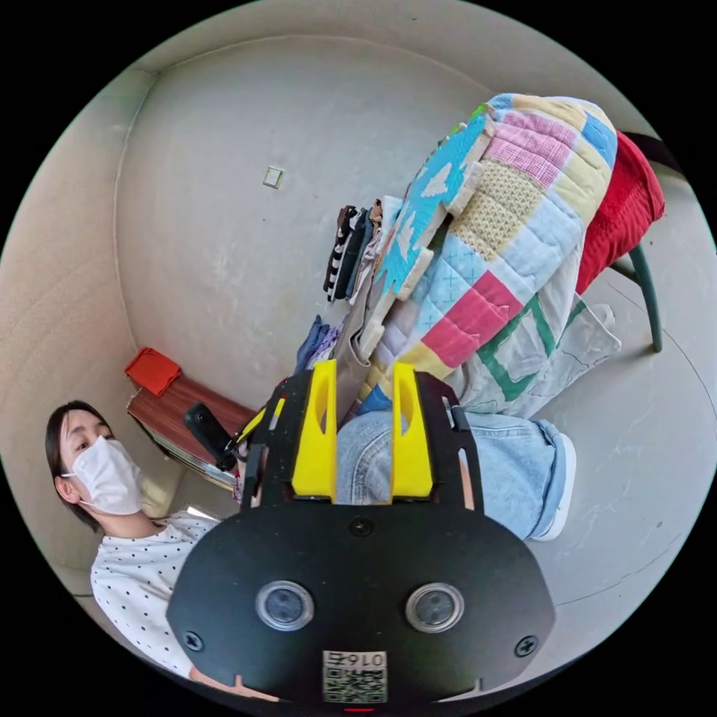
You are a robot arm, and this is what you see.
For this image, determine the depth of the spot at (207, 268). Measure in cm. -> 124.1 centimeters or so.
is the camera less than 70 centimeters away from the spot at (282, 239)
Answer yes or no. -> no
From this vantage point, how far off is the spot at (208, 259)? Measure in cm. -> Somewhere near 119.9 centimeters.
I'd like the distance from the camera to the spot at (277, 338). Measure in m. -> It's 1.639 meters away.
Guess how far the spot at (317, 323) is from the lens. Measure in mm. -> Roughly 1441 millimeters.
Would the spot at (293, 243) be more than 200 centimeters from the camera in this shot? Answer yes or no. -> no
